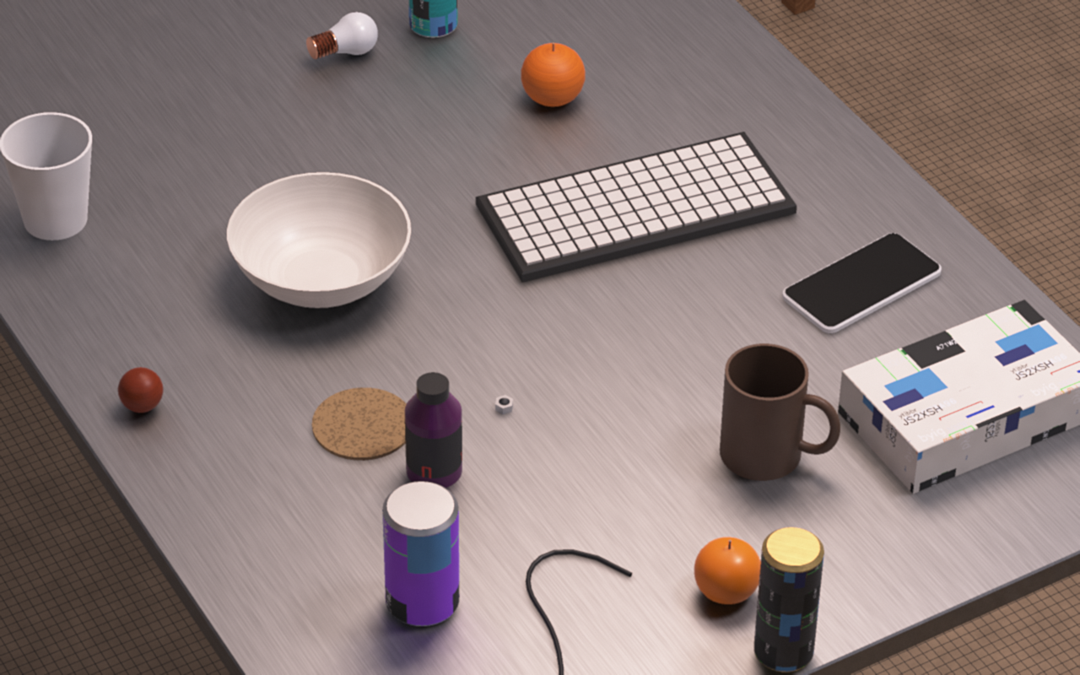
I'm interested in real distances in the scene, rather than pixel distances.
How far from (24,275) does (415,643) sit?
634 millimetres

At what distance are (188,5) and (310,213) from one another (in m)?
0.42

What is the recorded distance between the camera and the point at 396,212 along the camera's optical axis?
312.1 cm

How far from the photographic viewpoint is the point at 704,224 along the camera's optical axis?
316.8 cm

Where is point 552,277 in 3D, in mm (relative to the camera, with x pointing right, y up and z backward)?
(12, 60, -3128)

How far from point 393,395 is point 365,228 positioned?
0.23 meters

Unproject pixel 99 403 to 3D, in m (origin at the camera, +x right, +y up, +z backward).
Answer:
(-0.419, -0.063, -2.985)

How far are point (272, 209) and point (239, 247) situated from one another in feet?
0.22

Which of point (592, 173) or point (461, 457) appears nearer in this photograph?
point (461, 457)

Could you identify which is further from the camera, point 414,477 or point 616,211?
point 616,211

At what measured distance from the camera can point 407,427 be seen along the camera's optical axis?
287.1cm

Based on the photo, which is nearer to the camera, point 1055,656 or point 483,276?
point 483,276

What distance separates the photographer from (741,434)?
113.63 inches

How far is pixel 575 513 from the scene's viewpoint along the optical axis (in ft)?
9.46

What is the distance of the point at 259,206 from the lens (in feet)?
10.28

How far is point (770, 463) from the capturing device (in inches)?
114.27

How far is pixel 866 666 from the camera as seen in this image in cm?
278.2
